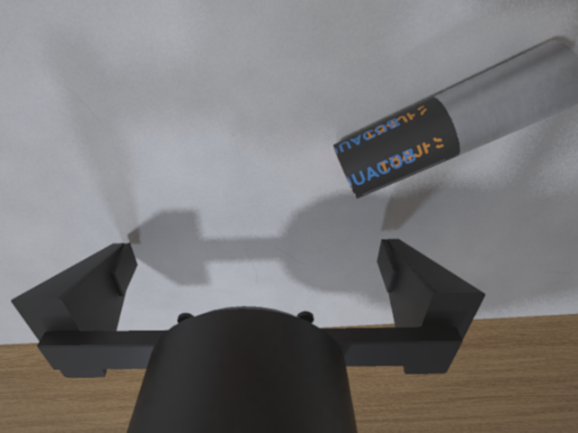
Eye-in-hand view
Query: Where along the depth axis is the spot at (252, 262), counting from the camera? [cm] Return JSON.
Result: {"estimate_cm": 16.3}
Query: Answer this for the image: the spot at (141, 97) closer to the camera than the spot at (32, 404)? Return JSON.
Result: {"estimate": true}
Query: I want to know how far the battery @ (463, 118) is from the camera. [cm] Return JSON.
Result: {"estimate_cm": 10.6}
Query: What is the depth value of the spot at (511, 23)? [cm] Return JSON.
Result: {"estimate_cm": 11.0}
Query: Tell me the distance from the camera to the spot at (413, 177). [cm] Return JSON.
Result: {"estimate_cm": 14.0}
